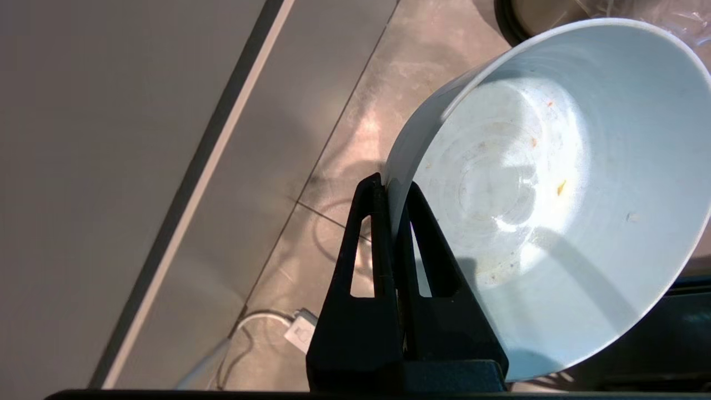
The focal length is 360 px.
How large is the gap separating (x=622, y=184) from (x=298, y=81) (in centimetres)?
26.1

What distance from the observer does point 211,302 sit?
1.379ft

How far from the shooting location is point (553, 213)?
0.19 m

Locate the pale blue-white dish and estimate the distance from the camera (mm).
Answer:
(556, 188), 182 mm

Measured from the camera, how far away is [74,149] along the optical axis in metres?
0.14

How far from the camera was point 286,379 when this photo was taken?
2.324ft

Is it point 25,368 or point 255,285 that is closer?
point 25,368

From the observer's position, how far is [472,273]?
0.19 meters

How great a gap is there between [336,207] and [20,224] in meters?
0.55

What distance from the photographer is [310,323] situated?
696 mm

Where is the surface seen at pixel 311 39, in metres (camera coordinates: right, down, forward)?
(-0.036, -0.146, 0.315)

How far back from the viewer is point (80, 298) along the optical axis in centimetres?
19.3

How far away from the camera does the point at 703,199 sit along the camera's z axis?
15.1 cm

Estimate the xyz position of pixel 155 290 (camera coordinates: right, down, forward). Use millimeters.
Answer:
(-143, 60, 264)

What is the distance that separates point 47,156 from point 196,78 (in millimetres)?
81

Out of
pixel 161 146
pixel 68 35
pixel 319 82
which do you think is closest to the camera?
pixel 68 35

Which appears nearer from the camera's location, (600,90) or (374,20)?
(600,90)

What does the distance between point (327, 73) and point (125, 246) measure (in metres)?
0.28
